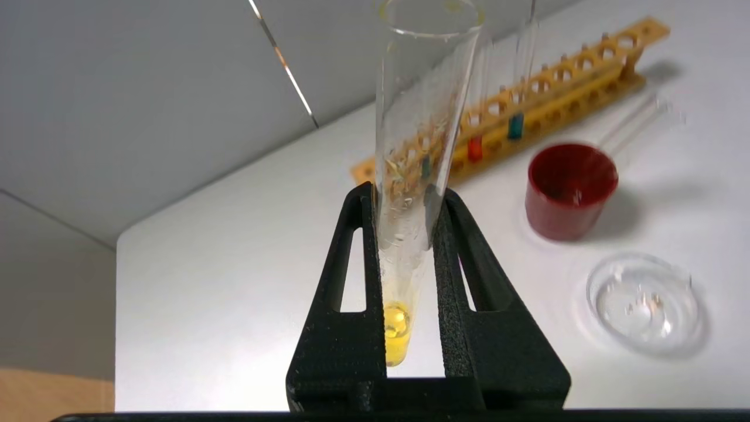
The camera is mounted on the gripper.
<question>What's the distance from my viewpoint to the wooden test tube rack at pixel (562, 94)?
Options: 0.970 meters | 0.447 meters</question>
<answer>0.447 meters</answer>
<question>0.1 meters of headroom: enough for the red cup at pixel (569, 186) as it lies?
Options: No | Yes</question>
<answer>Yes</answer>
